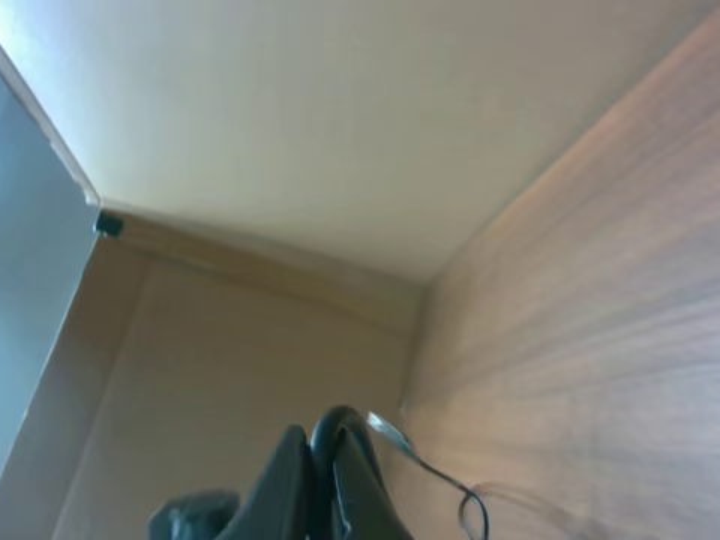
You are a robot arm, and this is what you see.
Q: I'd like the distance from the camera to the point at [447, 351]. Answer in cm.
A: 80 centimetres
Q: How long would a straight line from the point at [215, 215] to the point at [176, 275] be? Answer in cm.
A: 17 centimetres
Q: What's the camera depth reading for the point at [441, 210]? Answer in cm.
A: 77 centimetres
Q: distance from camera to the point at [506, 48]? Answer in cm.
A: 46 centimetres
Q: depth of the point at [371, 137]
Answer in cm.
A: 65 centimetres
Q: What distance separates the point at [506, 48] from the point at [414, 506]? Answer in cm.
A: 63 centimetres
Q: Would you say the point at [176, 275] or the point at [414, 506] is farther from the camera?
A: The point at [176, 275]
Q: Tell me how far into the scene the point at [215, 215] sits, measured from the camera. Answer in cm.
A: 102 centimetres
